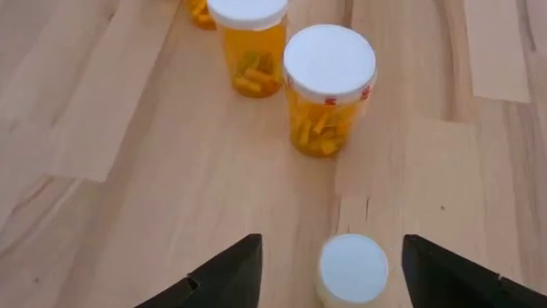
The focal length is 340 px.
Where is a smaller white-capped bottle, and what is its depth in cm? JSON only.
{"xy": [354, 270], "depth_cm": 12.8}
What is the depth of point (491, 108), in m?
0.238
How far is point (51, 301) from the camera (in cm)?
17.5
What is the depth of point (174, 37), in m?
0.253
